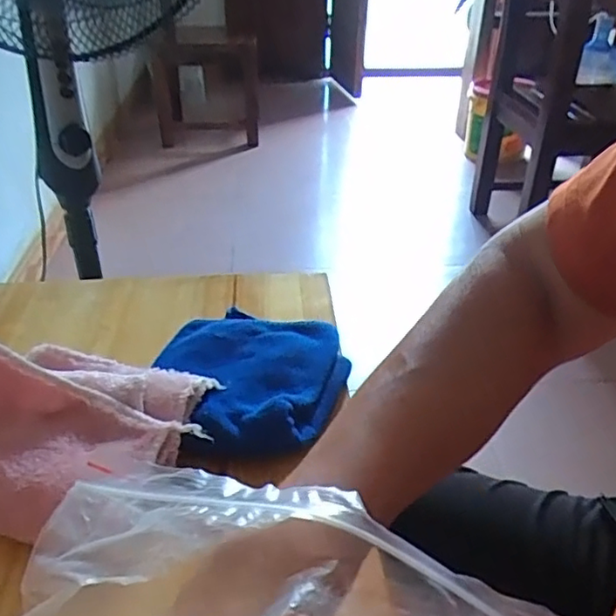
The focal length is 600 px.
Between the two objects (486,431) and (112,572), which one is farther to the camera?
(486,431)

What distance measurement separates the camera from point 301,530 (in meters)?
0.23

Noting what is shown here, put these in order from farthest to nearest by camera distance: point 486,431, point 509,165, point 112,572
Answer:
point 509,165
point 486,431
point 112,572

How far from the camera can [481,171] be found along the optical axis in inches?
78.95

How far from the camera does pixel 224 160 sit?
230.1cm

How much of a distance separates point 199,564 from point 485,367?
6.45 inches

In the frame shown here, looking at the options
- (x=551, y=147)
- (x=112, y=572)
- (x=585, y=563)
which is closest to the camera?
(x=112, y=572)

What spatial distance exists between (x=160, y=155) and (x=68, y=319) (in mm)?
1931

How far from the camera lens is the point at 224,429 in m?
0.36

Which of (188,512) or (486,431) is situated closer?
(188,512)

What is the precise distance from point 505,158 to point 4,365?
1997 millimetres

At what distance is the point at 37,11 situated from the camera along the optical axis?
639mm

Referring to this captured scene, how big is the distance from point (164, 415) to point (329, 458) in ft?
0.42

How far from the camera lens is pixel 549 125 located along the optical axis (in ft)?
5.25

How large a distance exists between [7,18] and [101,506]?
1.794 ft

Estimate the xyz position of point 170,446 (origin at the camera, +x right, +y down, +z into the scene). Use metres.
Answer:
(-0.079, 0.080, 0.347)

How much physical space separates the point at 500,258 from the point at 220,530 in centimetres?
20.2

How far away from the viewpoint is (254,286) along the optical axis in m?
0.54

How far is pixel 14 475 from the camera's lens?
316mm

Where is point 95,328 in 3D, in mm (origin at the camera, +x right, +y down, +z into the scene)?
(-173, 17, 490)

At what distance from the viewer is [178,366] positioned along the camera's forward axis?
410 millimetres

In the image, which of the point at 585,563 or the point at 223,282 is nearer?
the point at 585,563

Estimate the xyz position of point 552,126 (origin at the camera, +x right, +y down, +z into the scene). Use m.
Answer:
(0.656, -0.487, 1.608)
